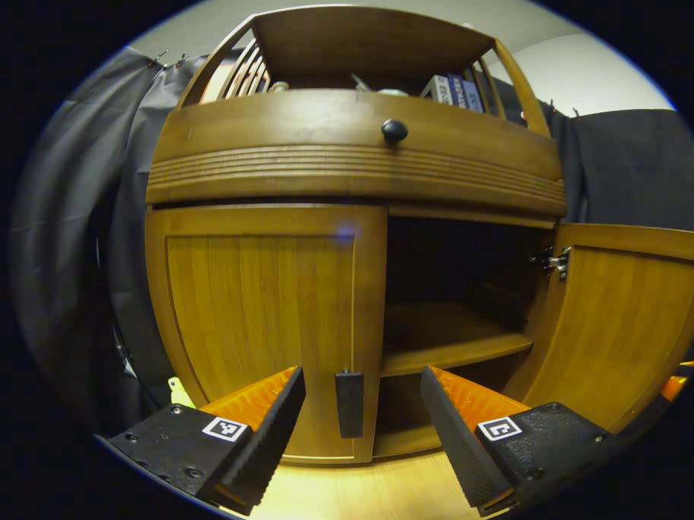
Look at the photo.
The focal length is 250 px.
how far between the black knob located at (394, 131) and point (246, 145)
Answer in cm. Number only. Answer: 15.0
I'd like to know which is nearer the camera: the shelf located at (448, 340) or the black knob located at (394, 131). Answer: black knob
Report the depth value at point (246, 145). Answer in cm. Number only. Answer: 20.9
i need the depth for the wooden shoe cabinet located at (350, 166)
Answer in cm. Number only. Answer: 21.8
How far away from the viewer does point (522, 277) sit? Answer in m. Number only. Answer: 0.332
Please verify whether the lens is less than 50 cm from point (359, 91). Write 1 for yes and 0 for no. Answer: 1
